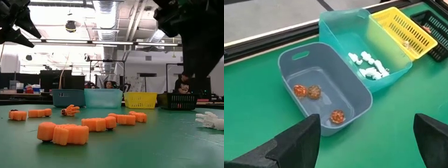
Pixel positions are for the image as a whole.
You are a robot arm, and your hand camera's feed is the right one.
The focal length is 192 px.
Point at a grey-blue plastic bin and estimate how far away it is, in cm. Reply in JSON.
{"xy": [324, 88], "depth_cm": 36.4}
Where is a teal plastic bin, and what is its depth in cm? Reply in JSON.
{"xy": [362, 41], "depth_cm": 47.9}
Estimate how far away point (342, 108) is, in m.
0.351
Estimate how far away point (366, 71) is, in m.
0.416
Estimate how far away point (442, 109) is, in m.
0.441
